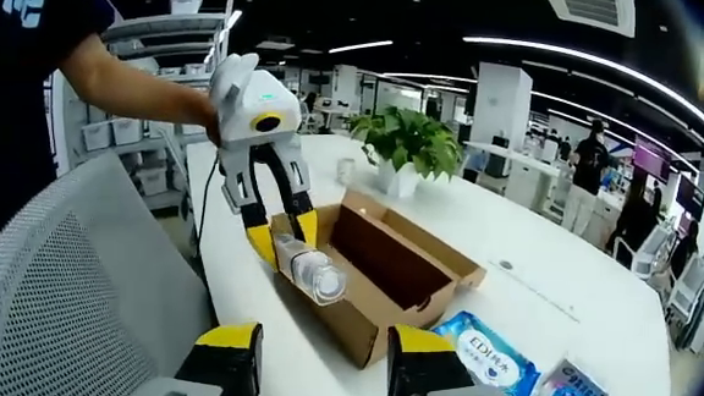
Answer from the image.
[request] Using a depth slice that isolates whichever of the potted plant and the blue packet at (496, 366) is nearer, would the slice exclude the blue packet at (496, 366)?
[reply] no
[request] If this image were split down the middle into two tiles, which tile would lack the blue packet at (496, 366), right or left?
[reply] left
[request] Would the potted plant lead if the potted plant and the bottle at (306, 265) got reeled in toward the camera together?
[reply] no
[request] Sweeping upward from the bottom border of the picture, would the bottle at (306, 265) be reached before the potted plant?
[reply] yes
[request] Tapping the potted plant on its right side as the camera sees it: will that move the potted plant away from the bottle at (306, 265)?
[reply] no
